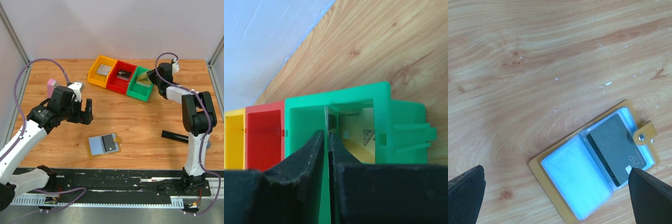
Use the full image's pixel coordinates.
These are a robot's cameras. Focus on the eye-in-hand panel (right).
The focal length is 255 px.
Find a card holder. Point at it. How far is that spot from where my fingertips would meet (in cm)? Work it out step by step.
Where the fingertips would meet: at (556, 173), depth ≈ 14.9 cm
Card holder: at (576, 170), depth ≈ 32.5 cm
Ahead = object depth - fingertip depth = 32.5 - 14.9 = 17.6 cm
Right of the fingertips ≈ 2.4 cm
Down from the fingertips ≈ 1.7 cm
Straight-line distance = sqrt(ahead^2 + right^2 + down^2) = sqrt(17.6^2 + 2.4^2 + 1.7^2) = 17.8 cm
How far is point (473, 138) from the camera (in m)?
0.312
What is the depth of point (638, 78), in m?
0.343
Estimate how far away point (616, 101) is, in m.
0.341
